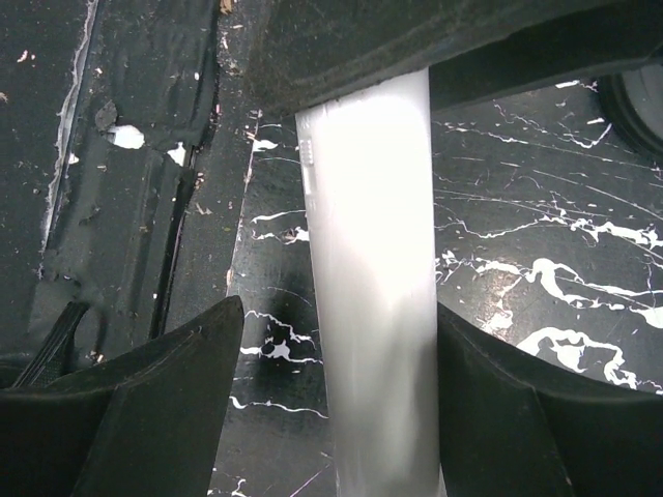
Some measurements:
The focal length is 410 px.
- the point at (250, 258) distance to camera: 8.8 inches
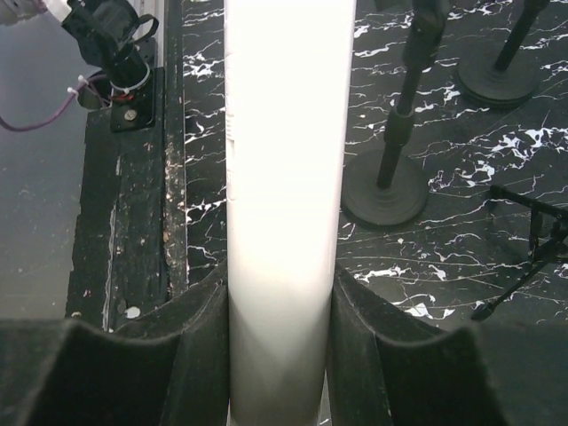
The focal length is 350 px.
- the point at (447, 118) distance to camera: 18.4 inches
